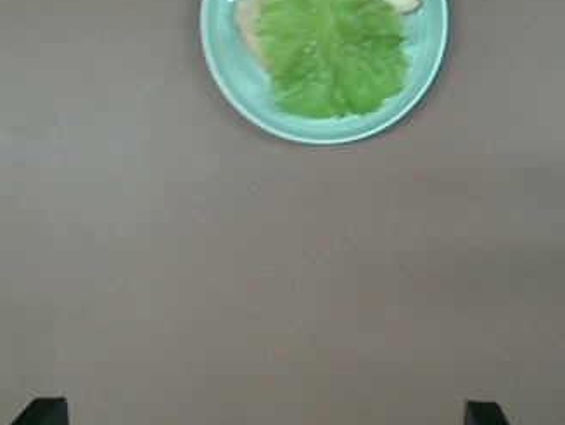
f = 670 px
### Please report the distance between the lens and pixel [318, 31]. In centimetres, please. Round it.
53 centimetres.

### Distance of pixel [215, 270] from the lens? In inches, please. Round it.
23 inches.

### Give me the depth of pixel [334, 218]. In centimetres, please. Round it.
57 centimetres.

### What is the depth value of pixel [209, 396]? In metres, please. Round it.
0.59 metres.

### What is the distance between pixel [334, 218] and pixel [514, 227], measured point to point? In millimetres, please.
153 millimetres.

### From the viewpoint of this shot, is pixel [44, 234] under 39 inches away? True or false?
True.

